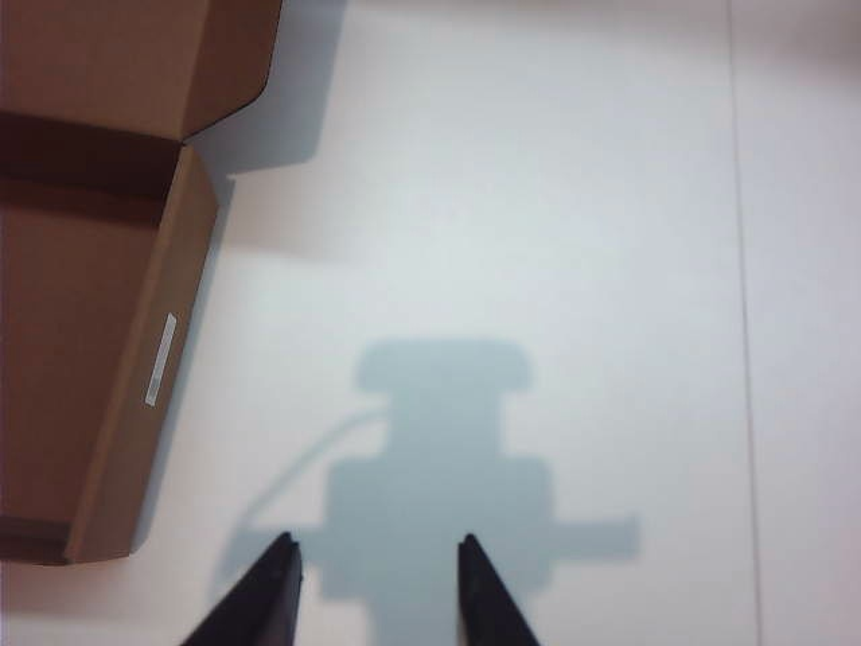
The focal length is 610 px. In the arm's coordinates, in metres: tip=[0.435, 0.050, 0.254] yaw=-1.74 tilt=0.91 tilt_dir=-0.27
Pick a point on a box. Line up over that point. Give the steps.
Box: pixel (109, 81)
Going straight down, the gripper lands at: (364, 551)
Offset right in the picture: about -0.134 m
Offset up in the picture: about 0.207 m
Picture right, in the arm's axes = (cos(yaw), sin(yaw)) = (cos(-1.74), sin(-1.74)) = (-0.168, -0.986)
Picture up, in the arm's axes = (-sin(yaw), cos(yaw)) = (0.986, -0.168)
Move = offset right * picture right + offset up * picture up = -0.134 * (-0.168, -0.986) + 0.207 * (0.986, -0.168) = (0.227, 0.097) m
Goal = tip + move = (0.435, 0.050) + (0.227, 0.097) = (0.662, 0.147) m
Distance to move = sqrt(0.227^2 + 0.097^2) = 0.247 m
Lined up to begin with (within 0.02 m)? 0.247 >= 0.02, so no
